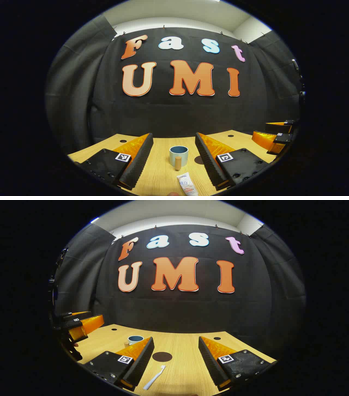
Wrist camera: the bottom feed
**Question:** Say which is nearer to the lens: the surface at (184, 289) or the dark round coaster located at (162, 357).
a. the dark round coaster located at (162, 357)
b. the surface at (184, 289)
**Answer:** a. the dark round coaster located at (162, 357)

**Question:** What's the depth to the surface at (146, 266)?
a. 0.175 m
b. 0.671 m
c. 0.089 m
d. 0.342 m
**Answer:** b. 0.671 m

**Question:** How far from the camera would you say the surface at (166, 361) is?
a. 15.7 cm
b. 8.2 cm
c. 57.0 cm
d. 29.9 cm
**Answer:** d. 29.9 cm

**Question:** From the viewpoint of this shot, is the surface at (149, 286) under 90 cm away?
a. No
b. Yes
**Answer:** b. Yes

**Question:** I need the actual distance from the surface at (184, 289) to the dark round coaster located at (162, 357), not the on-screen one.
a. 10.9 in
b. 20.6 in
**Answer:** b. 20.6 in

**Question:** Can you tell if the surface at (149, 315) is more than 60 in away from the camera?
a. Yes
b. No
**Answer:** b. No

